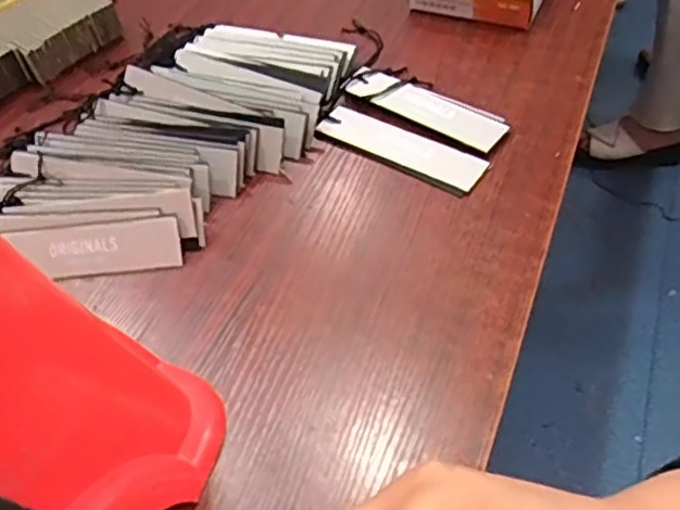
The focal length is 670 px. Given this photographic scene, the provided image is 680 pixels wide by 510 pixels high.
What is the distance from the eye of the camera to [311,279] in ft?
1.357

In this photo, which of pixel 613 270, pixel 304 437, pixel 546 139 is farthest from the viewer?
pixel 613 270

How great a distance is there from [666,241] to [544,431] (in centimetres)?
51.9

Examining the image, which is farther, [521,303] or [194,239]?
[194,239]

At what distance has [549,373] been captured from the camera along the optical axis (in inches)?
45.18

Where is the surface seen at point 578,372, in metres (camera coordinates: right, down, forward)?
(0.409, 0.202, 1.151)

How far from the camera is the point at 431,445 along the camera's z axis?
335 millimetres

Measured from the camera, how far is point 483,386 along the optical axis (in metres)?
0.354

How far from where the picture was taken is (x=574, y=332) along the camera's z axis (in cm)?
119.4

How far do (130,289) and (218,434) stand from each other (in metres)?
0.125

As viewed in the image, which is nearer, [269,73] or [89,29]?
[269,73]

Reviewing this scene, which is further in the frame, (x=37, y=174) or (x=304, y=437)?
(x=37, y=174)

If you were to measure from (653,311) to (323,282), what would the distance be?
102.4 cm

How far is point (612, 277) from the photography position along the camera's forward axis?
128.2 cm

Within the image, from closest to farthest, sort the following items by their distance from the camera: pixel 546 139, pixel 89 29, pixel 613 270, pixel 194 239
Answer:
1. pixel 194 239
2. pixel 546 139
3. pixel 89 29
4. pixel 613 270

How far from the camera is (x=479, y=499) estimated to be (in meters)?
0.183

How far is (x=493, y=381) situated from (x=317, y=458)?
0.101 meters

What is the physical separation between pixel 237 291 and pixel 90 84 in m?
0.268

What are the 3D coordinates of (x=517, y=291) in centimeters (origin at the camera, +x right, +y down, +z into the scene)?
(10.4, 2.1, 39.3)

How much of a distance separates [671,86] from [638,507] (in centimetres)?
138.5

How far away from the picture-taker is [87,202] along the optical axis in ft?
1.433

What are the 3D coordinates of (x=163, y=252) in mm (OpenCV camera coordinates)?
(-112, -2, 427)

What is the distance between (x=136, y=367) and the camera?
0.323 meters
